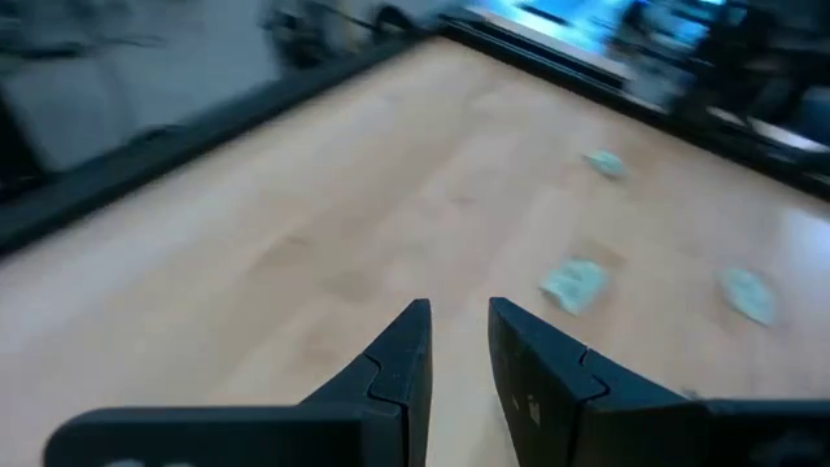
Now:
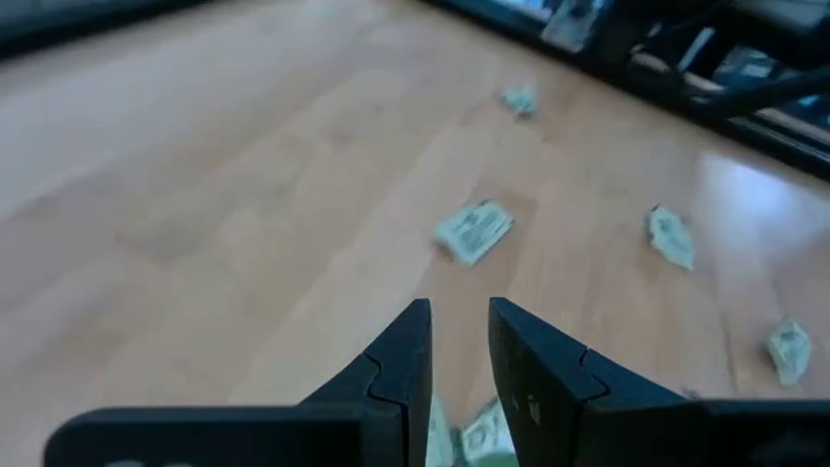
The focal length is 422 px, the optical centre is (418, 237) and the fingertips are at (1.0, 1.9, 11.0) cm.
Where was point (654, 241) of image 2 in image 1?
[733, 299]
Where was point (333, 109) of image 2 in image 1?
[454, 175]
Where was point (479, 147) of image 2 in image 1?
[572, 207]
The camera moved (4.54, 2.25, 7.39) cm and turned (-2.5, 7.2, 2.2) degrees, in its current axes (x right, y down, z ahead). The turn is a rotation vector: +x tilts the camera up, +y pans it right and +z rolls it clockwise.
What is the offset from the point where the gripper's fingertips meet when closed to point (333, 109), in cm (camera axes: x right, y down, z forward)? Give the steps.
In image 1: (454, 175)
Lens distortion: small
Without the rotation = (454, 175) rotated by (2.5, -7.2, -2.2) degrees = (398, 156)
Shift in x = 398 - 333 = 65 px
Pixels from centre = 398 - 418 = -20 px
Depth = (focal length * move right - pixels from centre * move ahead) / shift = (422 * 4.54 - (-20) * 7.39) / 65 = (1915.88 - (-147.8)) / 65 = 2063.68 / 65 = 31.7 cm
Right of the camera = (x - centre x) * depth / focal length = (333 - 418) * 31.7 / 422 = -6.4 cm
Down from the camera = (y - centre y) * depth / focal length = (109 - 237) * 31.7 / 422 = -9.6 cm
Offset = (right, down, depth) - fingertips = (-6.4, -9.6, 31.7) - (1.0, 1.9, 11.0) = (-7.4, -11.5, 20.7) cm
Between the fingers? no
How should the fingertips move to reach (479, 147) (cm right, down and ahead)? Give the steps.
In image 1: (572, 207)
Lens distortion: small
Without the rotation = (572, 207) rotated by (2.5, -7.2, -2.2) degrees = (513, 185)
Shift in y = 185 - 147 = 38 px
Pixels from centre = 185 - 237 = -52 px
Depth = (focal length * move down - pixels from centre * move ahead) / shift = (422 * 2.25 - (-52) * 7.39) / 38 = (949.5 - (-384.28)) / 38 = 1333.78 / 38 = 35.1 cm
Right of the camera = (x - centre x) * depth / focal length = (479 - 418) * 35.1 / 422 = 5.1 cm
Down from the camera = (y - centre y) * depth / focal length = (147 - 237) * 35.1 / 422 = -7.5 cm
Offset = (right, down, depth) - fingertips = (5.1, -7.5, 35.1) - (1.0, 1.9, 11.0) = (4.1, -9.4, 24.1) cm
Between the fingers? no
